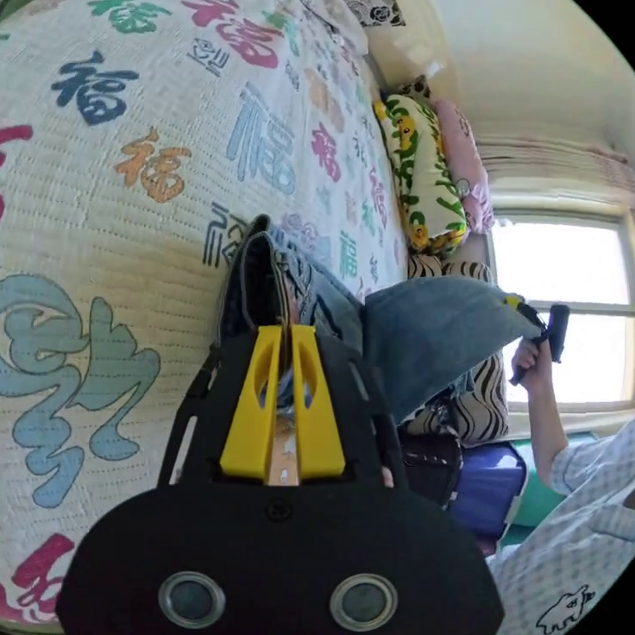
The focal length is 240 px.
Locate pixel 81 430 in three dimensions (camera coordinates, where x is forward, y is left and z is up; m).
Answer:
(0.095, 0.148, -0.073)

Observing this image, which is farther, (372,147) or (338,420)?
(372,147)

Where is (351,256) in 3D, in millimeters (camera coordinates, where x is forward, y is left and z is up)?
(466, -68, 118)

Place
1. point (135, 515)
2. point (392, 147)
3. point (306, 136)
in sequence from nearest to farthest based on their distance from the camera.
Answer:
1. point (135, 515)
2. point (306, 136)
3. point (392, 147)

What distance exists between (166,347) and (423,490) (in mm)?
1085

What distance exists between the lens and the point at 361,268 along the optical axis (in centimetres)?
51.3

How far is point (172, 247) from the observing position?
157 millimetres

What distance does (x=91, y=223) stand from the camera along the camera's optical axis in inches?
4.04

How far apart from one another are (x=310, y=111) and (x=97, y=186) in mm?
397

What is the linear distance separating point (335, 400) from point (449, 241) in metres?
1.317

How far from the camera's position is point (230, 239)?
205 mm

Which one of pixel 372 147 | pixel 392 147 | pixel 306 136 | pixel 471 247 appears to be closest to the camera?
pixel 306 136

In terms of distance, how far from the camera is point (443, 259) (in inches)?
48.63

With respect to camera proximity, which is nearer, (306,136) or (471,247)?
(306,136)

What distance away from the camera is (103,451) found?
4.20 inches

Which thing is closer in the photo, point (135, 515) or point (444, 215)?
point (135, 515)

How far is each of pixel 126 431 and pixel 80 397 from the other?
4.2cm

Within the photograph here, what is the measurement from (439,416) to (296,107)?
1.291 m

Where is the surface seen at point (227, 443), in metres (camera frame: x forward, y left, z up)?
(0.063, 0.026, -0.038)

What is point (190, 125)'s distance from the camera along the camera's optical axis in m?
0.153

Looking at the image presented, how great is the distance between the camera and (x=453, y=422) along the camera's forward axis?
1.036 metres

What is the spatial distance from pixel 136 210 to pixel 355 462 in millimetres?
192

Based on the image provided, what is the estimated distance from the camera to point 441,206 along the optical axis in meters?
0.946
